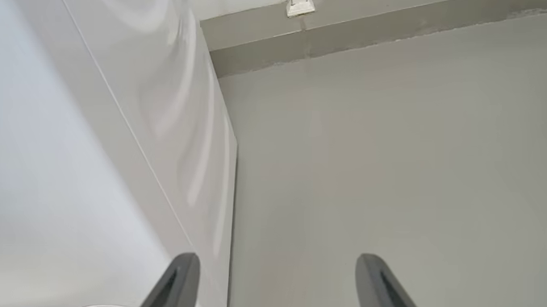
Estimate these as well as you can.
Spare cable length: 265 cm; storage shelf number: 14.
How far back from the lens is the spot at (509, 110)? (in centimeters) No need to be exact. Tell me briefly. Somewhere near 77 cm.
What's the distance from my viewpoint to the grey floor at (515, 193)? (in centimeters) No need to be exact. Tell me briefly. Approximately 60 cm.
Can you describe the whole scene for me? A plain grey surface fills most of the view, with a raised grey strip along the top and a small white item near it. On the left is a large, smooth white surface with rippled folds along part of it. Two dark gripper fingers show at the bottom edge.
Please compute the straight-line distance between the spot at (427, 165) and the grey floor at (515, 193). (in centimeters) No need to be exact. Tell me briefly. The distance is about 14 cm.
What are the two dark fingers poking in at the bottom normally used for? They are normally used for gripping and holding objects.
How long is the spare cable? 265 cm
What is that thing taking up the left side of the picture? A large white surface with rippled folds
